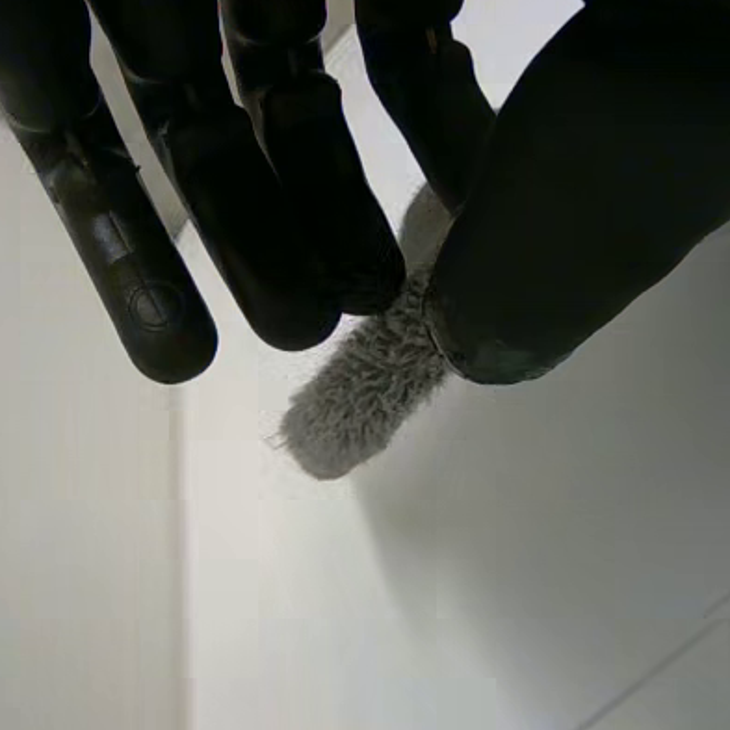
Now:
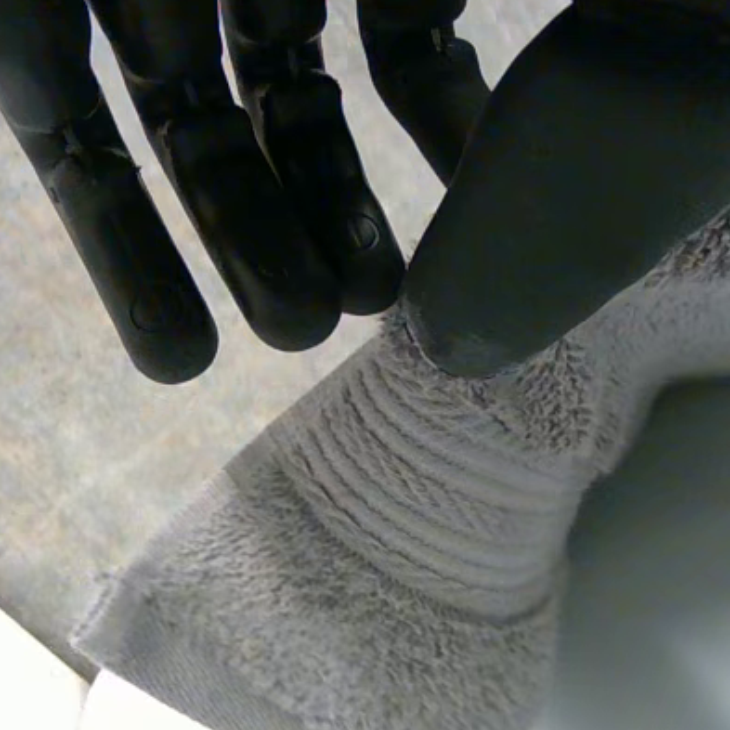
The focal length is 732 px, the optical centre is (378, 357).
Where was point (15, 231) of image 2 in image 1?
out of view
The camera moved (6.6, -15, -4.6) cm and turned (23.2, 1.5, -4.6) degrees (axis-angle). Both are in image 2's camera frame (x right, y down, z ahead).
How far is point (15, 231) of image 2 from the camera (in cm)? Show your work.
Match in image 1: out of view, so can't triangulate
Estimated depth ≈ 59.1 cm
